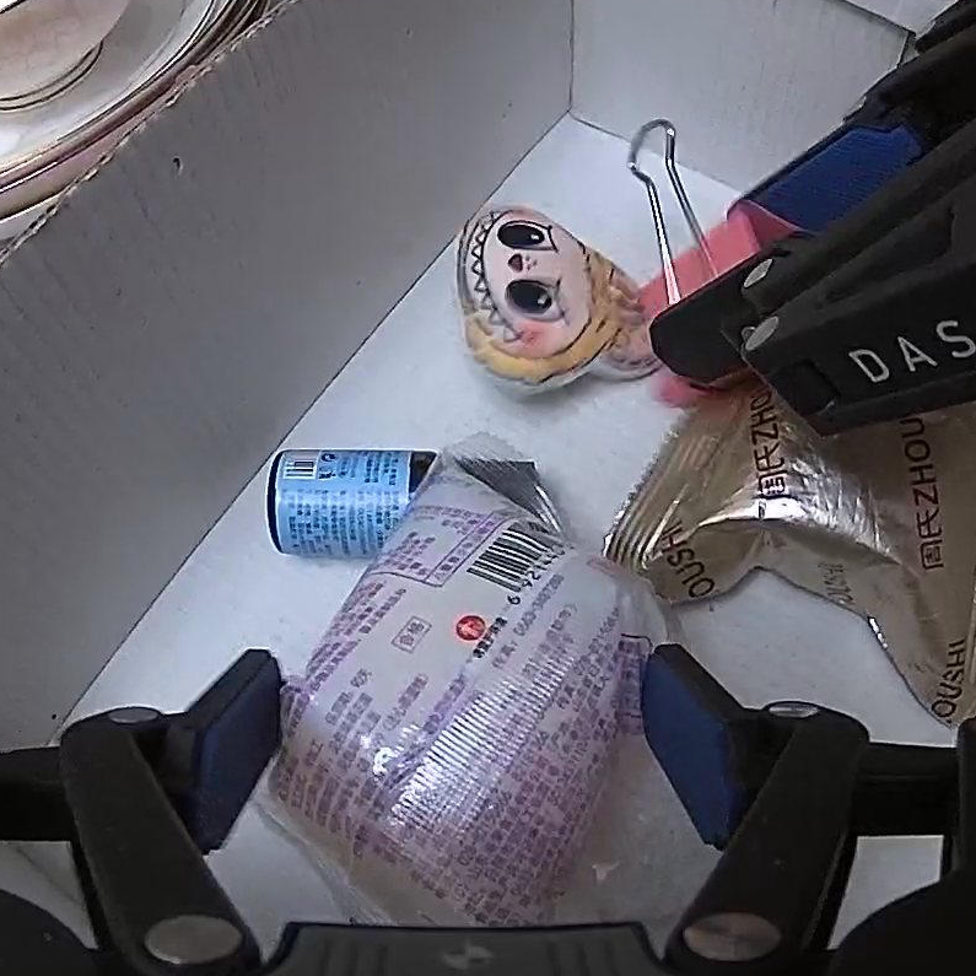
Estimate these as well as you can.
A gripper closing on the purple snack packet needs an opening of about 2.1 inches.
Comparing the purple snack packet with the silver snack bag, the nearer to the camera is the purple snack packet.
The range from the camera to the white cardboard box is 7.1 inches.
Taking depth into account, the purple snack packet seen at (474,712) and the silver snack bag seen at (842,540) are 3.8 inches apart.
